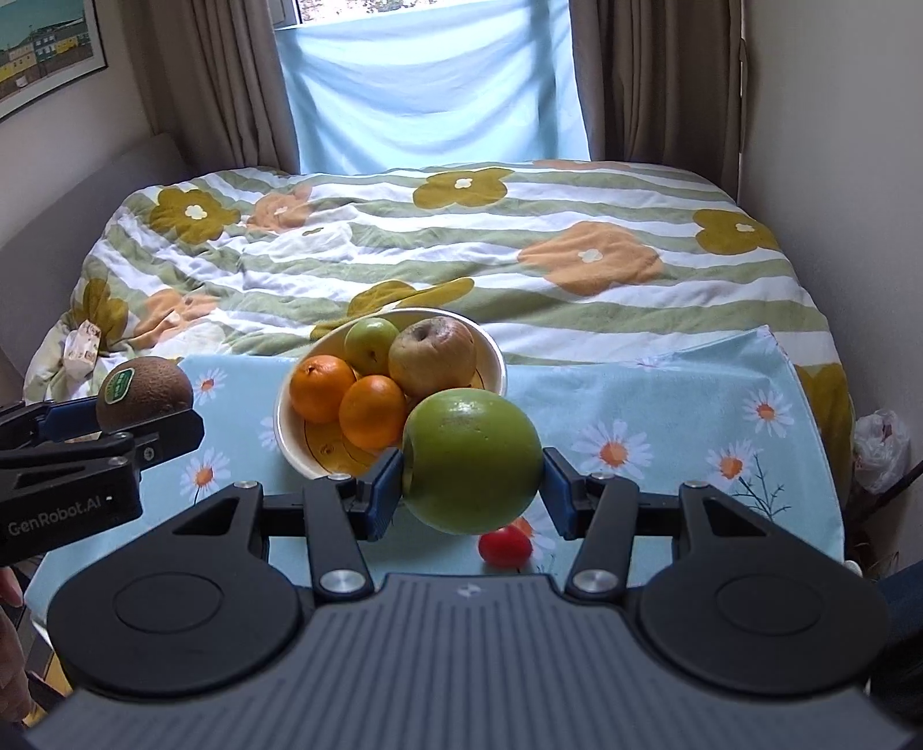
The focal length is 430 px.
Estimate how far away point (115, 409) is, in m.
0.141
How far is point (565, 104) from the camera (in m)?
1.353
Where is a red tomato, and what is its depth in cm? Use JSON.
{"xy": [505, 548], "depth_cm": 25.5}
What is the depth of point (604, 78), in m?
1.157
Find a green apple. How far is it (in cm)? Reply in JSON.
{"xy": [472, 449], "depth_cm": 12.1}
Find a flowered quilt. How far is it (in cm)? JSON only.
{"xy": [578, 261], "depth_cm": 82.3}
